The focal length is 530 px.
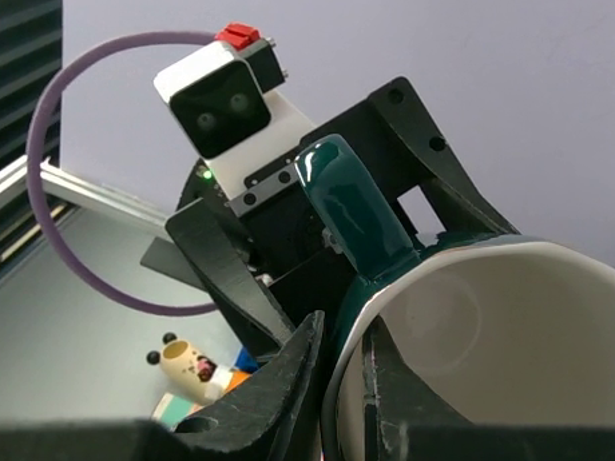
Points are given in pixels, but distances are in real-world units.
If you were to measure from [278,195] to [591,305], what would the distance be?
6.62 inches

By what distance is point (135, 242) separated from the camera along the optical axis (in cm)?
374.6

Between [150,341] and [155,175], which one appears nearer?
[155,175]

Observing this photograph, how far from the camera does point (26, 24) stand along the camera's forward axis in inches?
116.21

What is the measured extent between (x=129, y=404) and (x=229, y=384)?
0.62 meters

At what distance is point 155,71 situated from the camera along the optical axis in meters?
0.77

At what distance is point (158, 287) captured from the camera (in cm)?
351.3

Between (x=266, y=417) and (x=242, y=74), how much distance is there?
205 mm

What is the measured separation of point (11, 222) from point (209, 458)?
405.7cm

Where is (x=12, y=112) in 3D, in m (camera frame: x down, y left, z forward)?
(-0.662, 1.661, 3.193)

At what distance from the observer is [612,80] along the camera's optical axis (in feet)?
1.91

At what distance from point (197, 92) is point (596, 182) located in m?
0.59

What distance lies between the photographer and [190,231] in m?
0.24

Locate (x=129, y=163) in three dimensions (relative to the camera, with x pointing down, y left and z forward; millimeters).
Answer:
(-107, 286, 890)

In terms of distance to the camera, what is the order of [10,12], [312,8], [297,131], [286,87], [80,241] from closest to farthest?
[297,131] → [312,8] → [286,87] → [10,12] → [80,241]

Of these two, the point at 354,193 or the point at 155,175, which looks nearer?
the point at 354,193

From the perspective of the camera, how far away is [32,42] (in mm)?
3047

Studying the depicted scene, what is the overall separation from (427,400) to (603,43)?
624 mm

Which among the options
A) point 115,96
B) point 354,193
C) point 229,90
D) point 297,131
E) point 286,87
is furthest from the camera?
point 115,96

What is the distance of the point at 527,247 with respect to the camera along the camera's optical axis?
12.4 cm

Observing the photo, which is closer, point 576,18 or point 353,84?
point 576,18

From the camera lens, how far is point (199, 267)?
0.23 m

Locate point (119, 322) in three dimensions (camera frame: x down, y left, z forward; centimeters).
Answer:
(57.1, 114.5, 333.1)
